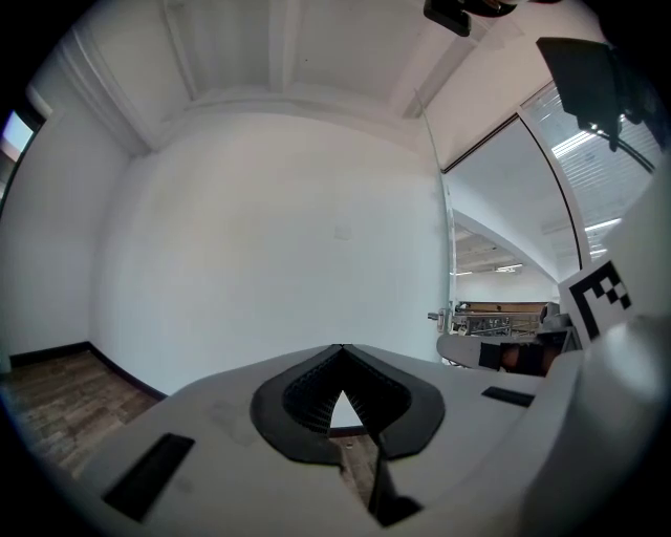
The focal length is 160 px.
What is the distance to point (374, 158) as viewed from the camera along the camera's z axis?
1.18m

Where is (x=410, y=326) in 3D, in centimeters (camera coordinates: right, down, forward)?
(53.0, 43.6, 106.2)

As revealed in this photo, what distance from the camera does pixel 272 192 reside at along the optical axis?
3.109ft

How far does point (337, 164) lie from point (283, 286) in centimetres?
97.9

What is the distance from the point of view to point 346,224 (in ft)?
3.40

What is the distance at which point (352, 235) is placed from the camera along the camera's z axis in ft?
3.41

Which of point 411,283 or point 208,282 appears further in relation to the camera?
point 411,283

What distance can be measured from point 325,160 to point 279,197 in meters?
0.47

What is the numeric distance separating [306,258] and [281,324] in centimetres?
42.3

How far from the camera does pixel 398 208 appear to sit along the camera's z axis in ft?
3.80

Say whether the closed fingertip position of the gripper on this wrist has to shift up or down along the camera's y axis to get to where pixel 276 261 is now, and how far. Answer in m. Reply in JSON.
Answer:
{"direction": "up", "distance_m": 0.088}

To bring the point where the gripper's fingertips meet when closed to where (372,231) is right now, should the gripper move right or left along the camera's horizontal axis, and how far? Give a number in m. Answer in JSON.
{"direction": "right", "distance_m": 0.234}

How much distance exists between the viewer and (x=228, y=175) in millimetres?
888

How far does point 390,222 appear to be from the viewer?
1.12m

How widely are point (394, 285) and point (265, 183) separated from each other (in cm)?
113.9

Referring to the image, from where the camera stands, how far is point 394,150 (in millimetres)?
1255

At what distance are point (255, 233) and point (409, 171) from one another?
1391 millimetres

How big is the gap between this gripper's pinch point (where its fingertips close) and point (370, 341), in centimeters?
99.4

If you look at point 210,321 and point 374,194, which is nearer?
point 210,321

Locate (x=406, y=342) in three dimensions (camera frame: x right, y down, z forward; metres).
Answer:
(0.496, 0.548, 1.040)

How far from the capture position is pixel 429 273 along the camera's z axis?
1156 mm

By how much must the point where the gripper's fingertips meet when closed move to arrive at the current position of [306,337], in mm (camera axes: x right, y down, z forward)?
(-197, 365, 781)

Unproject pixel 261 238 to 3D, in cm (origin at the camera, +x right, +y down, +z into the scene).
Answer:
(-46.7, -17.7, 90.1)

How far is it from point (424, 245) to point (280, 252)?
1.07 m

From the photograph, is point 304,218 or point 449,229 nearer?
point 304,218
